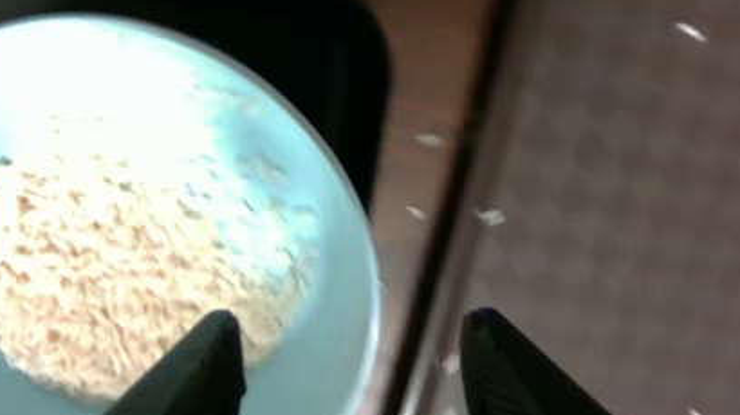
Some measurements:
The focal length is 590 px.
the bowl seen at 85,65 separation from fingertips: 9.0 centimeters.
